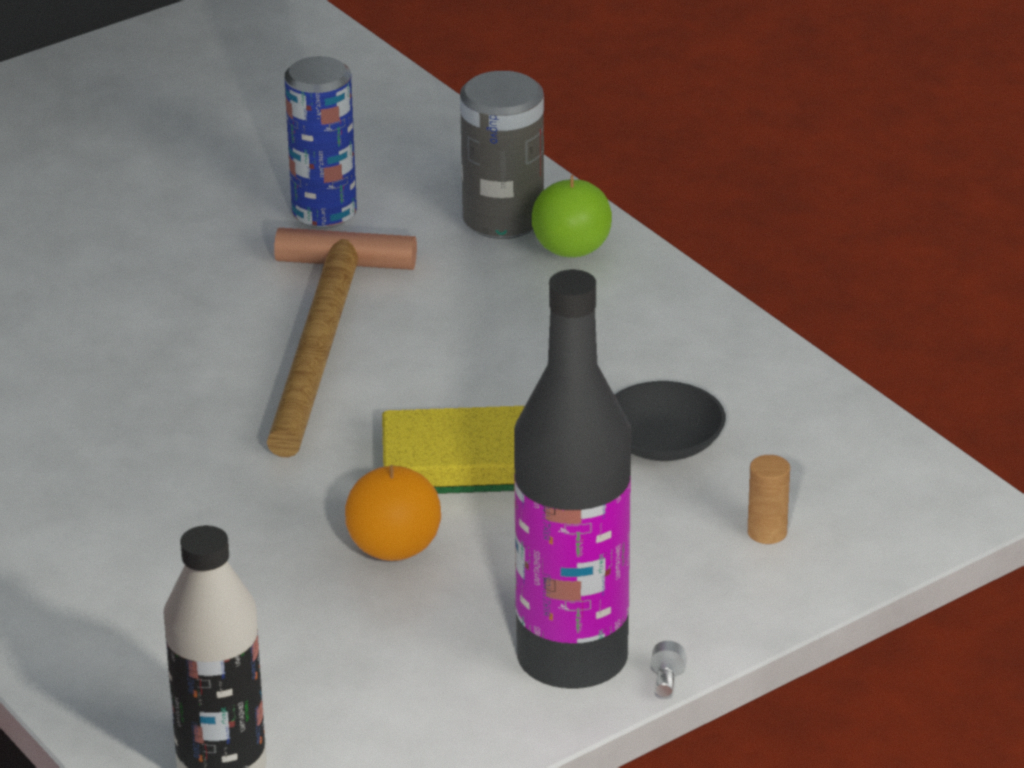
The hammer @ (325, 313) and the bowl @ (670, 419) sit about 1 ft from each other.
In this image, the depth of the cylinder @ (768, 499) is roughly 8 ft.
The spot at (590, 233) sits 9 ft from the camera.
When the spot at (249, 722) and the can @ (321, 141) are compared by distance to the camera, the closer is the spot at (249, 722).
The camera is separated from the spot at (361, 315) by 9 ft.
